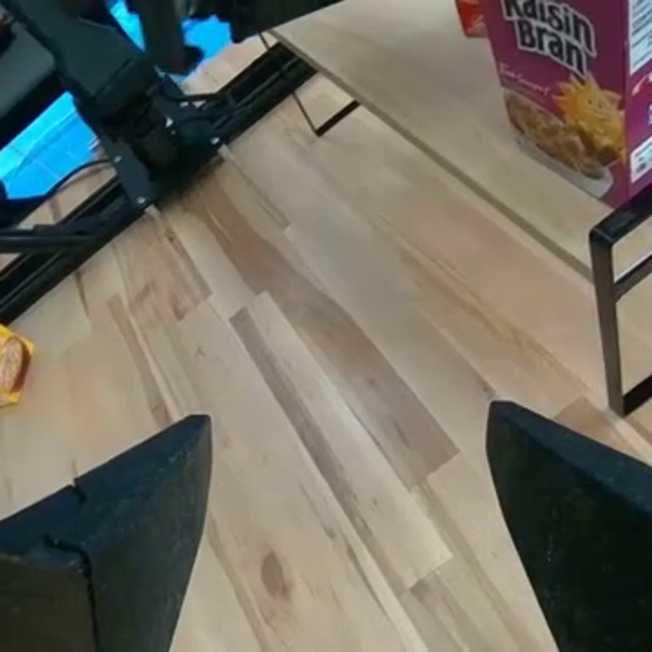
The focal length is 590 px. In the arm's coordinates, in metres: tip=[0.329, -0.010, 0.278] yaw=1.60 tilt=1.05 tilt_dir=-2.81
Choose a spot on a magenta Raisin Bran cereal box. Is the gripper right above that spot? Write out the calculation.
Magenta Raisin Bran cereal box: at (604, 62)
Where the gripper would land: (554, 632)
Gap right in the picture: about 0.080 m
Gap up in the picture: about 0.139 m
Picture right, in the arm's axes = (cos(yaw), sin(yaw)) = (cos(1.60), sin(1.60)) = (-0.029, 1.000)
Picture up, in the arm's axes = (-sin(yaw), cos(yaw)) = (-1.000, -0.029)
Move = gap right * picture right + gap up * picture up = 0.080 * (-0.029, 1.000) + 0.139 * (-1.000, -0.029) = (-0.141, 0.076) m
Target = tip + move = (0.329, -0.010) + (-0.141, 0.076) = (0.188, 0.066) m
Distance to move = sqrt((-0.141)^2 + 0.076^2) = 0.160 m
Lined up (within 0.02 m)? 0.160 >= 0.02, so no
